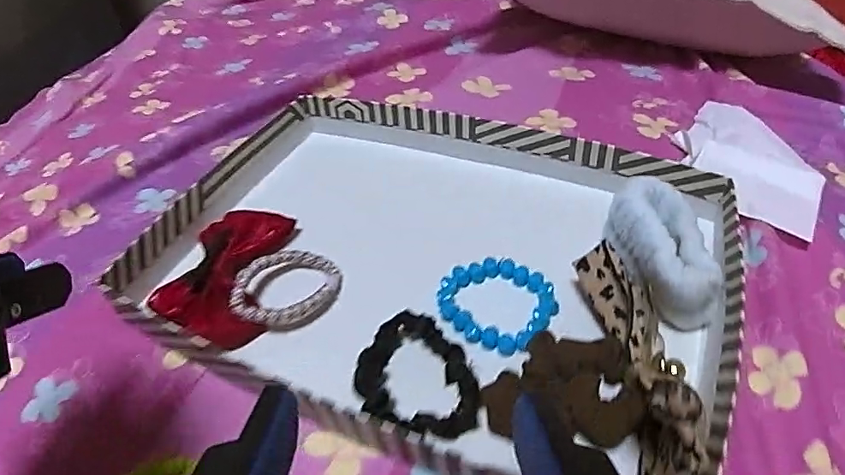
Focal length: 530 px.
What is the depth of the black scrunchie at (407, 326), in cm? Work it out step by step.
True span: about 6.0 cm
Edges: (360, 355), (479, 390)
Span in the image = sqrt((479 - 360)^2 + (390 - 355)^2) = 124 px
Depth = focal length * true span / span in the image = 530 * 6.0 / 124 = 25.6 cm
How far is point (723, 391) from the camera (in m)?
0.193
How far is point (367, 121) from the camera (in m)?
0.395
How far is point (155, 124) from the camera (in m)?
0.495
